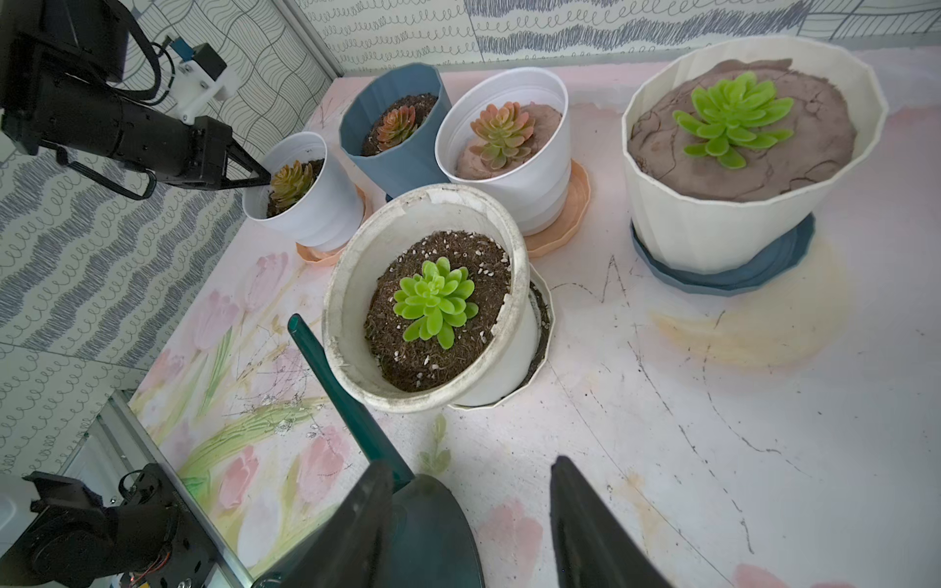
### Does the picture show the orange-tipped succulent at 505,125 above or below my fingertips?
above

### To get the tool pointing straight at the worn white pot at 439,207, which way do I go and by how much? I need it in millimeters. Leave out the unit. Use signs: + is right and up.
(-25, +20)

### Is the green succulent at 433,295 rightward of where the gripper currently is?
no

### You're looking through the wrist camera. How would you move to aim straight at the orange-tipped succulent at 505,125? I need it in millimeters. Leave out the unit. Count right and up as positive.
(+33, +77)

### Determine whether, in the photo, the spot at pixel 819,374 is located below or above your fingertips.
above

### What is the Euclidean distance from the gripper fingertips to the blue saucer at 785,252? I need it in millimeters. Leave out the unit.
326

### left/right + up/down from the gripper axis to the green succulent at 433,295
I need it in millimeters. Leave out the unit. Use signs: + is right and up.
(-27, -28)

